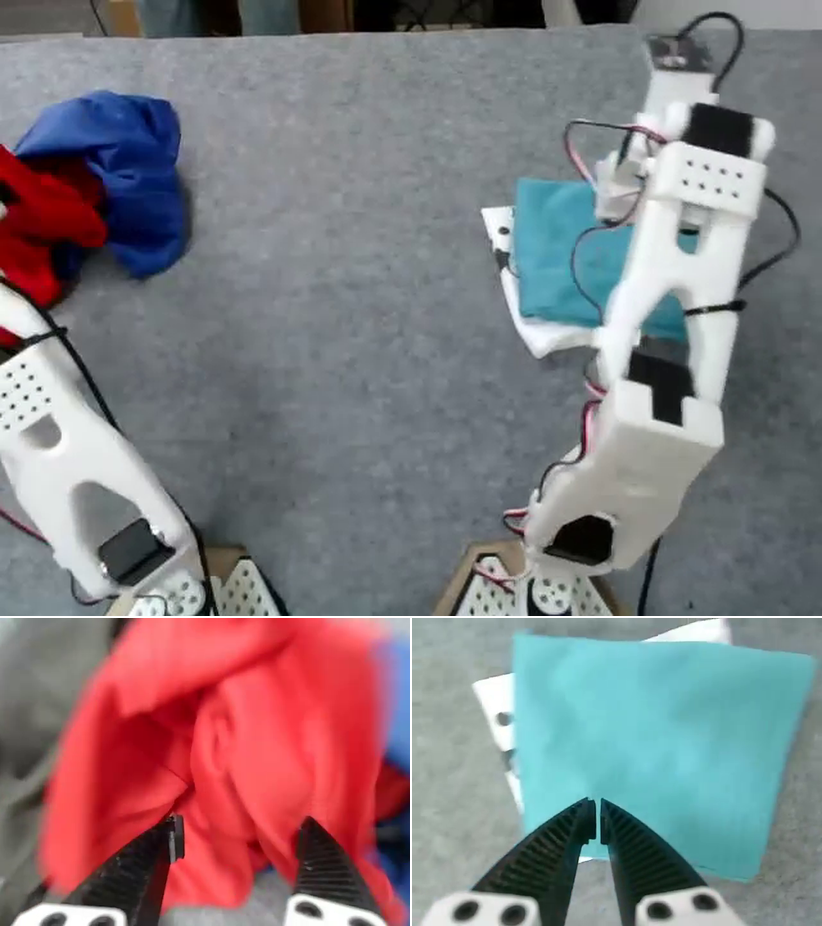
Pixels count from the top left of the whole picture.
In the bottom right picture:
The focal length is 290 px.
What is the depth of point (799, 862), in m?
0.240
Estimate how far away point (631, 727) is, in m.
0.182
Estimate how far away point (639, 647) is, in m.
0.167
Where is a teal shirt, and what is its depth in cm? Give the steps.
Location: (655, 740)
Endpoints: (516, 736), (783, 768)
Apparent size = sqrt((783 - 516)^2 + (768 - 736)^2) = 269 px
Actual size: about 16.6 cm
Depth = focal length * actual size / apparent size = 290 * 16.6 / 269 = 17.9 cm
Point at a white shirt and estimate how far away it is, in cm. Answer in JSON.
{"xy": [496, 724], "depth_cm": 19.9}
